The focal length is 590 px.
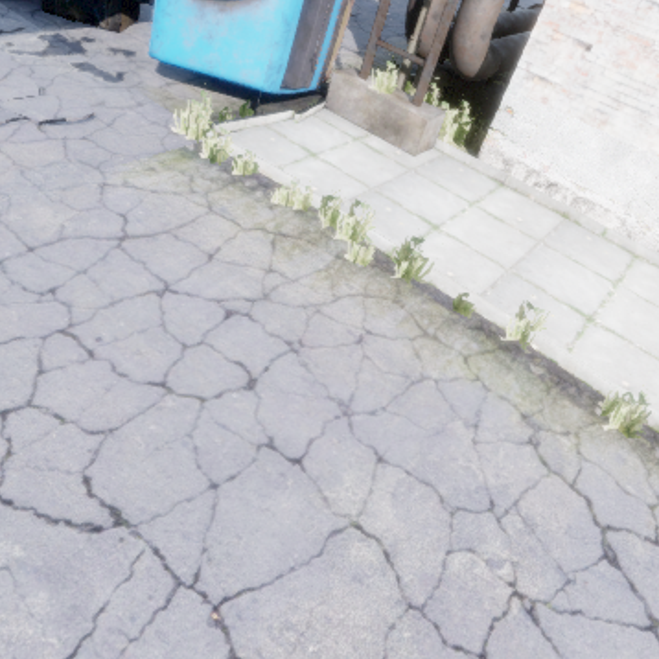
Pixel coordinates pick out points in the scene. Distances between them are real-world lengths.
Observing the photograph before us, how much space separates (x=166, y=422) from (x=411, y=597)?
1999mm

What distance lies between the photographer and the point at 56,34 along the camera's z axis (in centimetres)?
880

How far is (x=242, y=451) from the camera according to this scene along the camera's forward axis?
4301 millimetres

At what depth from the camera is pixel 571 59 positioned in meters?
7.48

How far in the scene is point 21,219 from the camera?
5460 millimetres

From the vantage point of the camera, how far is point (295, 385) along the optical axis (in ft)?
16.0

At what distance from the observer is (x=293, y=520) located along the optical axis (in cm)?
404

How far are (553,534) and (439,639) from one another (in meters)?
1.26

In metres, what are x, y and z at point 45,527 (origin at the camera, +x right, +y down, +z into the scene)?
(-1.72, 1.17, 3.58)

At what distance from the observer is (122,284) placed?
17.0ft

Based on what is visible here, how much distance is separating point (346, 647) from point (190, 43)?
6.97 metres

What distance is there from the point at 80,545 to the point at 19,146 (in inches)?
189

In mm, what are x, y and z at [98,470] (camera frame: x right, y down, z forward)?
(-1535, 913, 3918)

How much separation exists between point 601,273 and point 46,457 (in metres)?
6.45

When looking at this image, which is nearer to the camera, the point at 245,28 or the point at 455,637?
the point at 455,637

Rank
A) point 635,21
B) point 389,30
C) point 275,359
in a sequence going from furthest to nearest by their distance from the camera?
1. point 389,30
2. point 635,21
3. point 275,359

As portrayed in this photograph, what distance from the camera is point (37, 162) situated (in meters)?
6.19

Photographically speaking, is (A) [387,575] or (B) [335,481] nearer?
(A) [387,575]

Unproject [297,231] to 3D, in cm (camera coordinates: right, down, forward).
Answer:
(-38, -111, 646)

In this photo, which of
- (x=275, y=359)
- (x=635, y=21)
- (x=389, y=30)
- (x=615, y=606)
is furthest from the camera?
(x=389, y=30)

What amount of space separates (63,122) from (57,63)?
1858mm

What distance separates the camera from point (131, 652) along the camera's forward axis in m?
3.27

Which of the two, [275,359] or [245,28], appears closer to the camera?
[275,359]
